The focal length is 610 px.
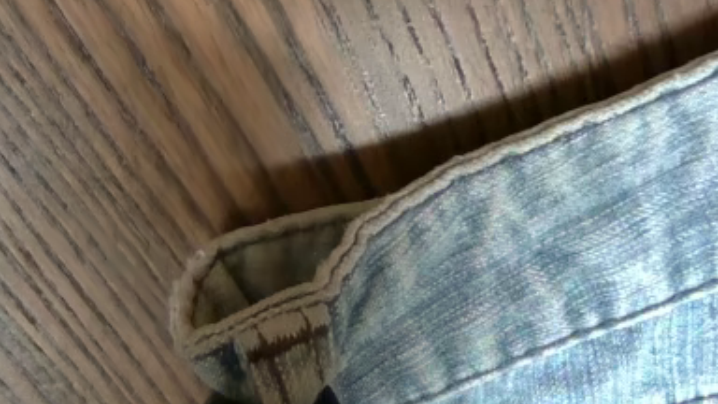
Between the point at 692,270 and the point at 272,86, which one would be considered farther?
the point at 692,270

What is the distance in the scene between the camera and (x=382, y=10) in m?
0.096

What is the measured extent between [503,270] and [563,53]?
0.038m

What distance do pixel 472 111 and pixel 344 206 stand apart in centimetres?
2.7

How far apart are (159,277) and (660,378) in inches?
3.88

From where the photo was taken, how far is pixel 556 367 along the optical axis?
0.118 meters

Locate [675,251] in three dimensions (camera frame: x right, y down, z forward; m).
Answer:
(0.055, 0.009, 0.114)

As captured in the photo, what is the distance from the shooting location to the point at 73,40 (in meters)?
0.086

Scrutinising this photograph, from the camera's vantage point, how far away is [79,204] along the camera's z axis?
95 millimetres

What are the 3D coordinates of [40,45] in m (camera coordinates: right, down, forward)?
(-0.048, -0.023, 0.085)

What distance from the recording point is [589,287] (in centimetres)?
11.2

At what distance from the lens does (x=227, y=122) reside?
9.6 centimetres

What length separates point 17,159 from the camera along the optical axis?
90mm

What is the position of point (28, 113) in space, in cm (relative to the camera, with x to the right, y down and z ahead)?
(-5.1, -1.4, 8.8)

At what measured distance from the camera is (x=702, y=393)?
0.132 meters

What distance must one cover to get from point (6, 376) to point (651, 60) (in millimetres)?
127

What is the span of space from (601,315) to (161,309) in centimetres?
7.9

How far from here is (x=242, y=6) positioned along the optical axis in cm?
9.1
